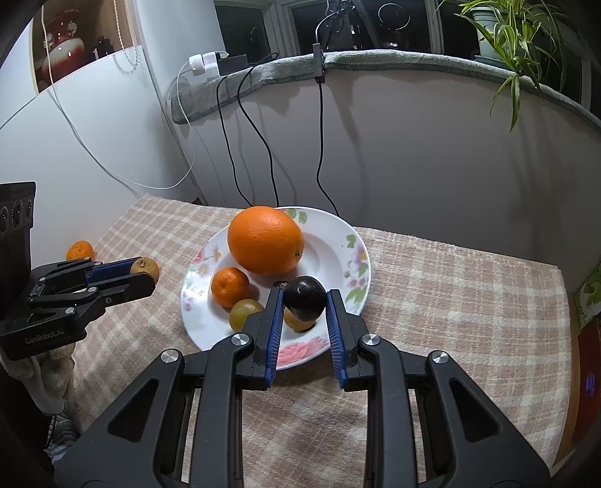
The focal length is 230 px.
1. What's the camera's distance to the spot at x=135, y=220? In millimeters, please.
397
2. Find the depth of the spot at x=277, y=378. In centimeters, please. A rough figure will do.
16
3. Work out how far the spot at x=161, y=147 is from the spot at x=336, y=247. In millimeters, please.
565
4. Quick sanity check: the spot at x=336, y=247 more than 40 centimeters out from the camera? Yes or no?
no
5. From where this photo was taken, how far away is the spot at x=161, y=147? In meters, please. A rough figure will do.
0.51
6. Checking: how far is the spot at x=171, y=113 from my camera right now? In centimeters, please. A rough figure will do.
46
